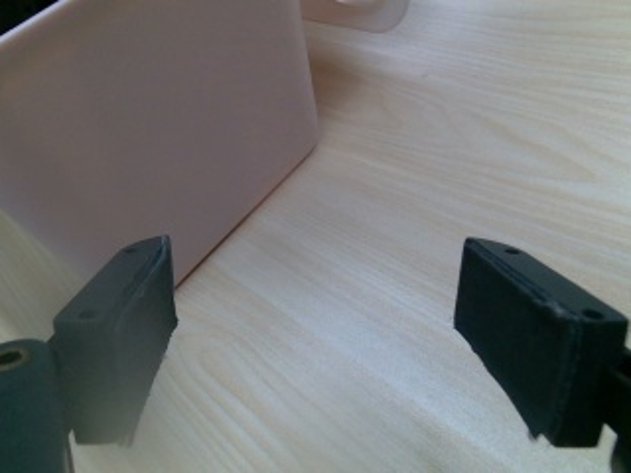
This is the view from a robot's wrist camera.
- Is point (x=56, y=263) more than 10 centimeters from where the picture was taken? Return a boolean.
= true
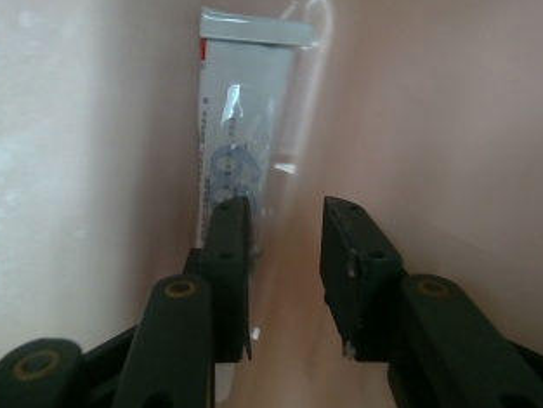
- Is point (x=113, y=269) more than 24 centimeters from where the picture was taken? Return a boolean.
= false
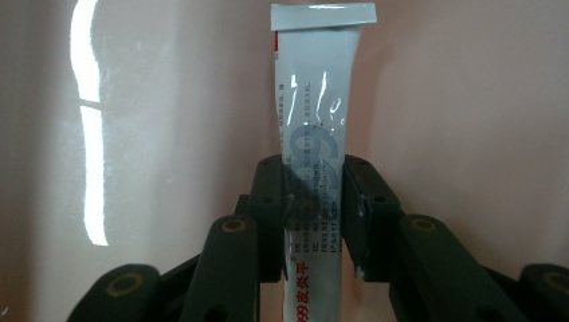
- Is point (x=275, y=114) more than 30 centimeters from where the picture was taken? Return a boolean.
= false
